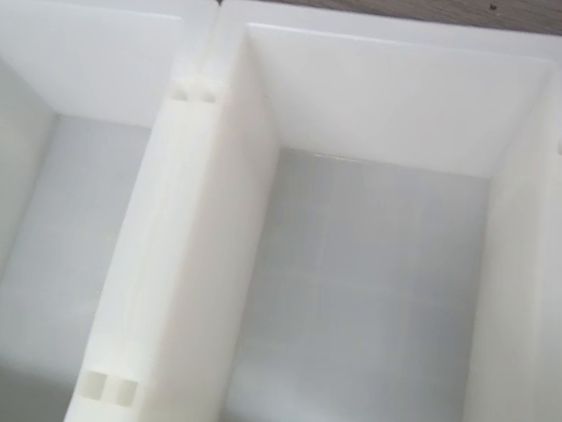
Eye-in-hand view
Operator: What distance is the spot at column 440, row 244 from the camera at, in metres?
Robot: 0.203
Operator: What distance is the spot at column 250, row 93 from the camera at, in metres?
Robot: 0.179
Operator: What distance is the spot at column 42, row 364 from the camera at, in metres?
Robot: 0.220
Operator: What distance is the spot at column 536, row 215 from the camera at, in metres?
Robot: 0.132
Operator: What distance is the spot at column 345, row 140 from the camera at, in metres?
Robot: 0.212
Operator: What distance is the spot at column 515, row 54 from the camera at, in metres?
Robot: 0.146
